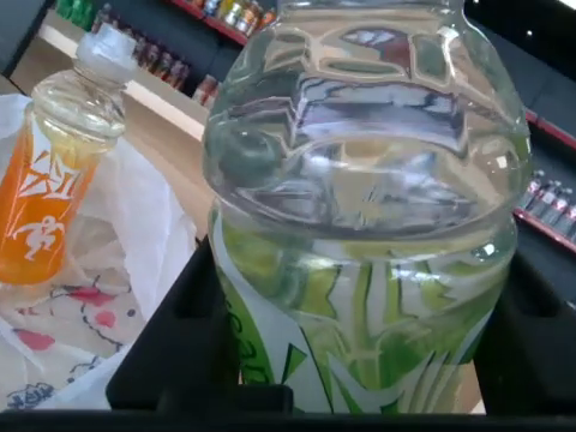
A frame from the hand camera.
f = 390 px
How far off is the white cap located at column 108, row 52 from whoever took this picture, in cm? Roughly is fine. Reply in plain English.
From the lens, the white cap located at column 108, row 52 is about 29 cm away.
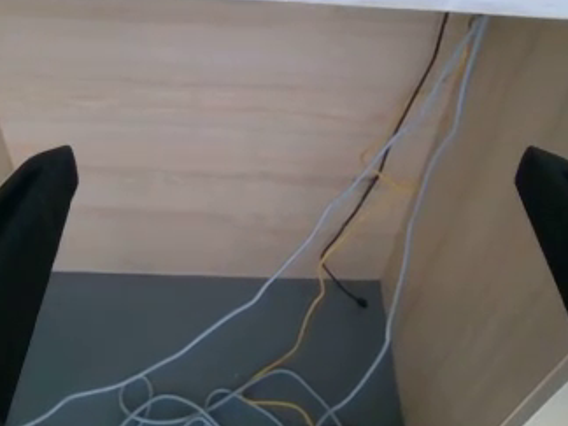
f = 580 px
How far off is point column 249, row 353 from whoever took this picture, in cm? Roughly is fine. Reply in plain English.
From the lens, point column 249, row 353 is about 115 cm away.
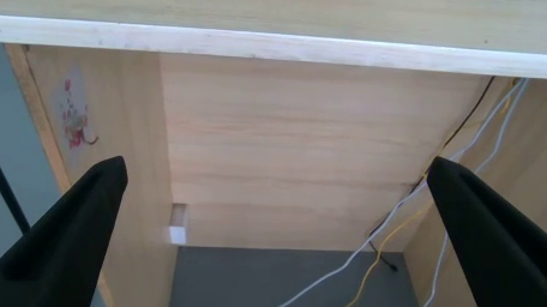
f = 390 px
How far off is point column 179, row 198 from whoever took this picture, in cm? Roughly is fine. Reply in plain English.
From the lens, point column 179, row 198 is about 106 cm away.
